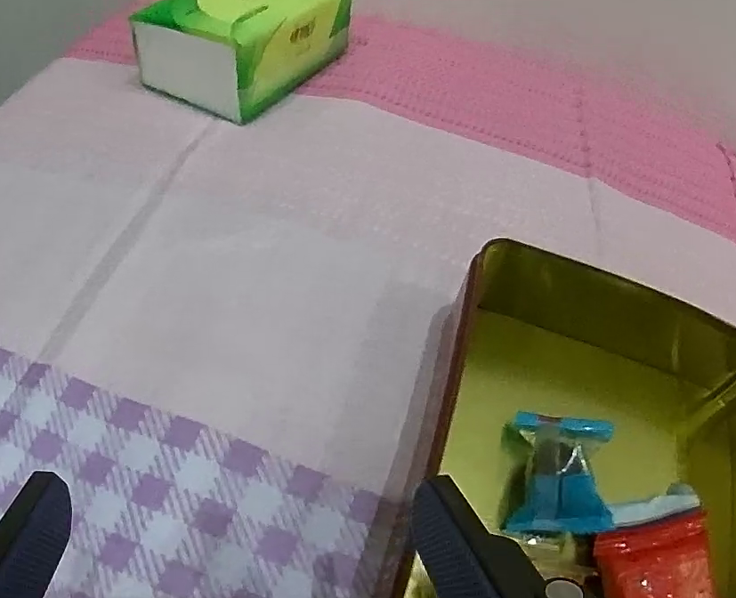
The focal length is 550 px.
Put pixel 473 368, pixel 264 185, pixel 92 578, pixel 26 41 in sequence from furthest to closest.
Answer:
1. pixel 26 41
2. pixel 264 185
3. pixel 473 368
4. pixel 92 578

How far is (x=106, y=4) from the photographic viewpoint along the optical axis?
1.535 ft

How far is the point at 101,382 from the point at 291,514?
9.5cm

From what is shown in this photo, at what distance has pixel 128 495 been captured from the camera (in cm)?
17.7

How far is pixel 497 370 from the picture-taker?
237 mm

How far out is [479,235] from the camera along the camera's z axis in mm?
290

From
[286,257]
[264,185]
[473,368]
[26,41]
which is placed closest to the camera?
[473,368]

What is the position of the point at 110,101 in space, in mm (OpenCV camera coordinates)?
(-168, -138, 326)

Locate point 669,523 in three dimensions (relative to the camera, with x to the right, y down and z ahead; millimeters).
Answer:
(128, 85, 184)

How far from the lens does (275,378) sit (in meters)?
0.218

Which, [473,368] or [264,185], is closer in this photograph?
[473,368]

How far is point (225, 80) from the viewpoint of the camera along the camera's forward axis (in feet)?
0.993

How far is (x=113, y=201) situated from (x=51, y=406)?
0.123 m

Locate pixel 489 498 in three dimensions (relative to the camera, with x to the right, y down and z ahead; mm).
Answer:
(50, 76, 201)

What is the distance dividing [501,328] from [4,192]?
0.281 meters

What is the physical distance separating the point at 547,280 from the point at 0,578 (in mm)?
222

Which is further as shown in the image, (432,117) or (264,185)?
(432,117)

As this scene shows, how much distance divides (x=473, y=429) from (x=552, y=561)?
0.063 meters

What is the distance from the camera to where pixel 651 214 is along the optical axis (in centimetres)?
33.3

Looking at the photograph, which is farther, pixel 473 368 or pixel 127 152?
pixel 127 152

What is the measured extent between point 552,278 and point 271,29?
21.2cm

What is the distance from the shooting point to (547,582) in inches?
3.09

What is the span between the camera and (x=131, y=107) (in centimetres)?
32.4
